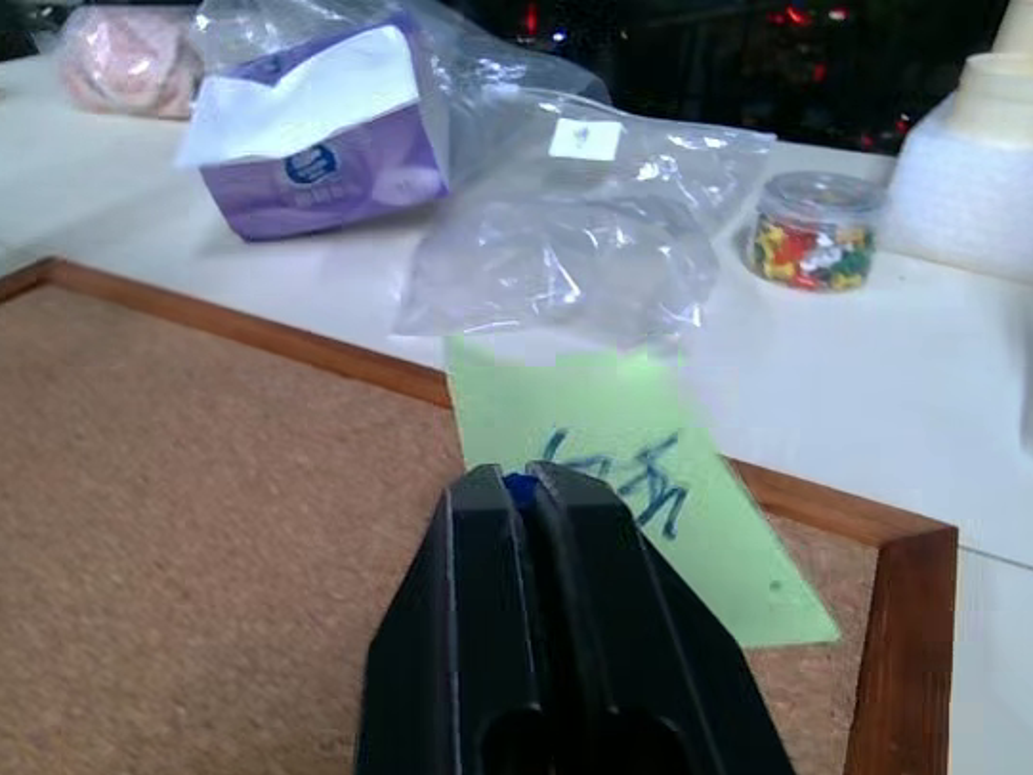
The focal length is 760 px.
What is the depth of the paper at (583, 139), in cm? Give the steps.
Physical span ≈ 3.9 cm
Edge pixels: (551, 137), (618, 143)
Span in pixels = √((618 - 551)² + (143 - 137)²) = 67 px
Distance from the camera = focal length × physical span / span in pixels = 760 × 3.9 / 67 = 44.2 cm
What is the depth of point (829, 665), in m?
0.183
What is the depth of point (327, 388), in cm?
28.0
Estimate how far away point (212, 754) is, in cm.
16.6
